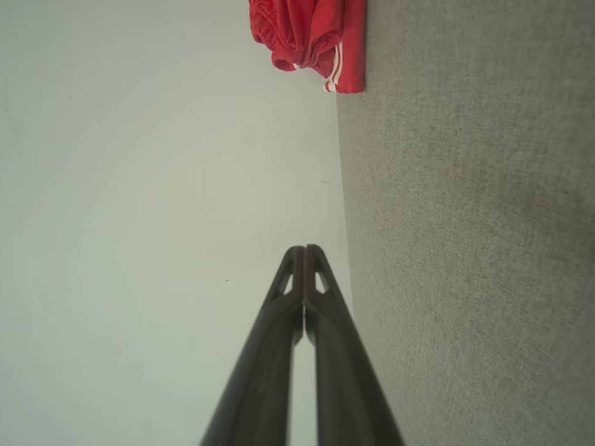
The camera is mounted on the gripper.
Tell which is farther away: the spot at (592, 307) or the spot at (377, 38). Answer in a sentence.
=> The spot at (377, 38) lies farther out.
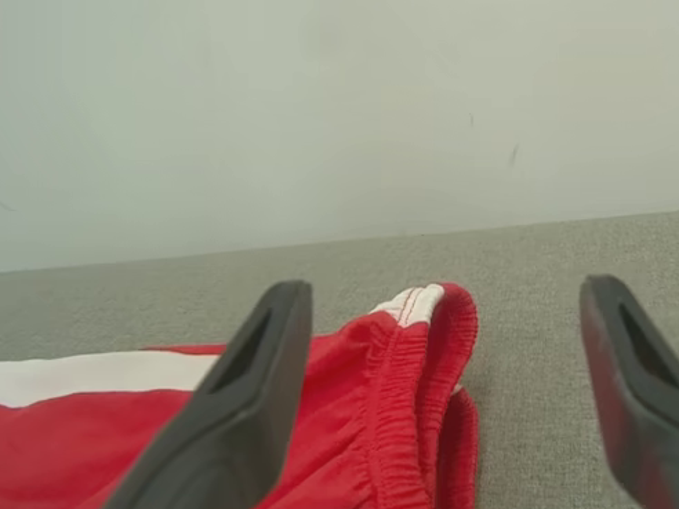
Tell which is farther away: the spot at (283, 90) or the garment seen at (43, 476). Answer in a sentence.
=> The spot at (283, 90) lies farther out.
